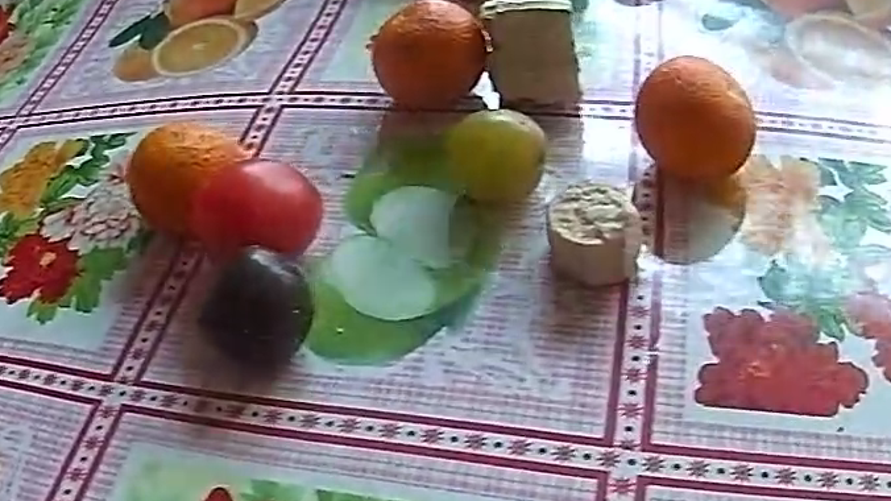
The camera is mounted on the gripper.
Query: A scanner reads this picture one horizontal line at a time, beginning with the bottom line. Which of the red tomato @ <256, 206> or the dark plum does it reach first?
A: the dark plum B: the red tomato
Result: A
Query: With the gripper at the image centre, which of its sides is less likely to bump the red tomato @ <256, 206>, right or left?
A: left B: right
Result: B
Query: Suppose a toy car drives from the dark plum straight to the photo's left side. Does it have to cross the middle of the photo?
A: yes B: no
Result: B
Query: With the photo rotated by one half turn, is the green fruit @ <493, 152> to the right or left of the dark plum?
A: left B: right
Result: A
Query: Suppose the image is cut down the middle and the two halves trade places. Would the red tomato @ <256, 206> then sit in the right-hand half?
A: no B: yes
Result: B
